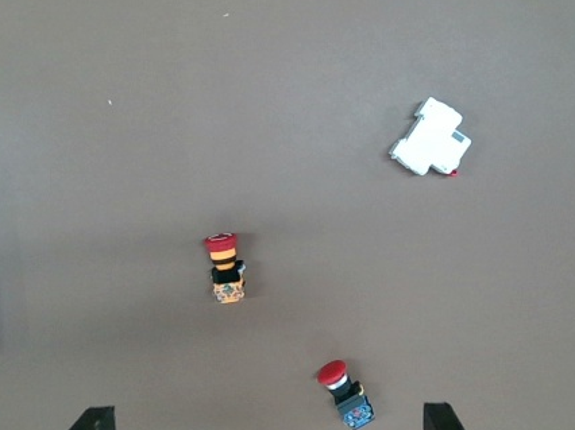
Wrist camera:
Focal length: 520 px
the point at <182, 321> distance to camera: 64 cm
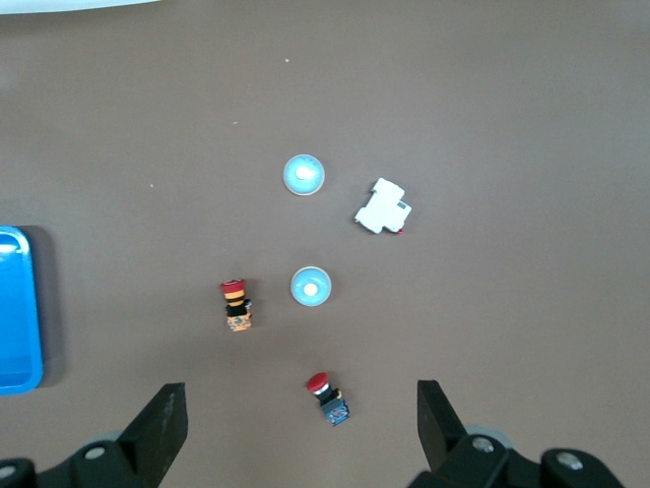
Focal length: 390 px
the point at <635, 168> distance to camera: 63 cm
